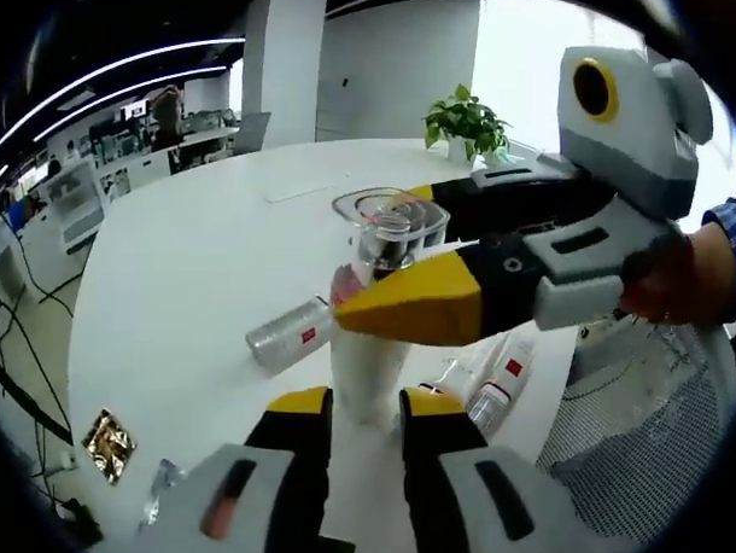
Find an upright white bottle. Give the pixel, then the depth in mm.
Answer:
[368, 366], 119 mm

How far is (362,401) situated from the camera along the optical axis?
0.477 ft

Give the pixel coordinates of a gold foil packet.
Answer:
[106,442]

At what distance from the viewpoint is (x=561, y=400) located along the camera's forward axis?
19.1 cm

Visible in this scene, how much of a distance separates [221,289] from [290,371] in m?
0.15

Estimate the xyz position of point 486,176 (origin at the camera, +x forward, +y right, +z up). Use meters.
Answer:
(0.113, 0.061, 0.051)

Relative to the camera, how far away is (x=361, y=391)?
0.448ft

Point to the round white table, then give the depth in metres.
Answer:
(192,263), 0.309 metres

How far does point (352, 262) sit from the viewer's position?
9.3 centimetres

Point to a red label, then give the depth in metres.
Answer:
(309, 335), 0.221 metres

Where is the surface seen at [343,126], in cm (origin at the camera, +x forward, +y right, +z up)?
(328.2, -36.1, 220.9)

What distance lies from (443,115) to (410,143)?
462 millimetres

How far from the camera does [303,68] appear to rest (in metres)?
2.18

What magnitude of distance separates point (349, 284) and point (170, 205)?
0.64m

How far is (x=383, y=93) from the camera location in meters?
2.64

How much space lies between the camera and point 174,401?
0.16 m

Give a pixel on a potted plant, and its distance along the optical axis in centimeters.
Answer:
[465, 121], 86.5 centimeters

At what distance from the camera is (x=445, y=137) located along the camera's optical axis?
1.02m

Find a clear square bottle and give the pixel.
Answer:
(384, 233)

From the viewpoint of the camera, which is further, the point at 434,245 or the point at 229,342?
the point at 229,342

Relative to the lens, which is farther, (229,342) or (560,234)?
(229,342)

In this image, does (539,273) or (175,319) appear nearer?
(539,273)

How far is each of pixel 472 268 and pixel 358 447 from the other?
0.16m
